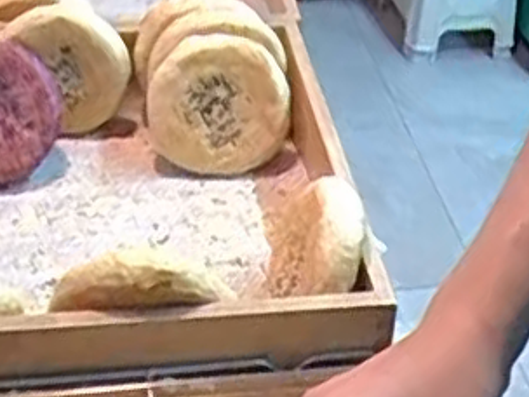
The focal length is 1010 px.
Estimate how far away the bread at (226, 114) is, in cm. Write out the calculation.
Endpoints: (145, 104), (291, 104)
True span ~ 12.5 cm
Apparent span = 291 - 145 = 146 px
Depth = focal length * true span / apparent span = 1010 * 12.5 / 146 = 86.5 cm
